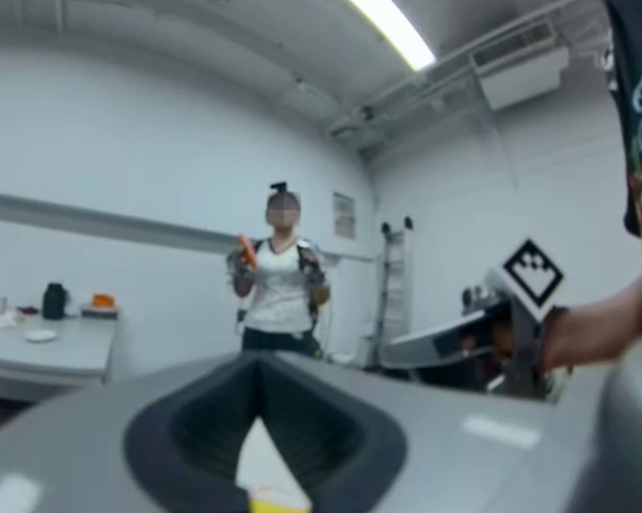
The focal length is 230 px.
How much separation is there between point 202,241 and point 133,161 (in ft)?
2.690

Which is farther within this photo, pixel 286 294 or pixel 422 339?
pixel 286 294

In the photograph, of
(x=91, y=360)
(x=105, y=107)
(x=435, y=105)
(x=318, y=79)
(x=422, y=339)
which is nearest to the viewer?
(x=422, y=339)

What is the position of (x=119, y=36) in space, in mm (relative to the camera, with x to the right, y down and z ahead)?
(-1591, -1932, 994)

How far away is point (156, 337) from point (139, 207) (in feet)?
3.133

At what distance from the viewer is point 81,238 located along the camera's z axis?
3.317ft

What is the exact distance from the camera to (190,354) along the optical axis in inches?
60.29

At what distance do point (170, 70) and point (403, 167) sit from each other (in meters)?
2.977

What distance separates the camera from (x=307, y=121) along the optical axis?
2.595 metres

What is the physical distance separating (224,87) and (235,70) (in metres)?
0.205

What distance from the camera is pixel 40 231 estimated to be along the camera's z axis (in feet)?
2.635

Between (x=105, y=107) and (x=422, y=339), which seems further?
(x=105, y=107)

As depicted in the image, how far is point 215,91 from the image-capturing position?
1.717 metres

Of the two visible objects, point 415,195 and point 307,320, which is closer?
point 307,320

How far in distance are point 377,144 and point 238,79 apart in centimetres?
214.2

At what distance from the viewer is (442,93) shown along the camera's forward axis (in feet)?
7.517

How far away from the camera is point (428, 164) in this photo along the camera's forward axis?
2.865 m

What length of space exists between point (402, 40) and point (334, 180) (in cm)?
164.8

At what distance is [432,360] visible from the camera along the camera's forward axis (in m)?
0.193

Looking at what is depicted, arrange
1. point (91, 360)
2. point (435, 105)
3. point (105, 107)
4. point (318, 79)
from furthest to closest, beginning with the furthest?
point (435, 105)
point (318, 79)
point (105, 107)
point (91, 360)

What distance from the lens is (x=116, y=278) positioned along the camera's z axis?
3.877 ft

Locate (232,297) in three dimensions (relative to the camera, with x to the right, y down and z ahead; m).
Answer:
(-0.720, 0.352, 1.823)

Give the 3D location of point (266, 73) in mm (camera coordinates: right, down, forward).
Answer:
(-445, -1809, 1868)
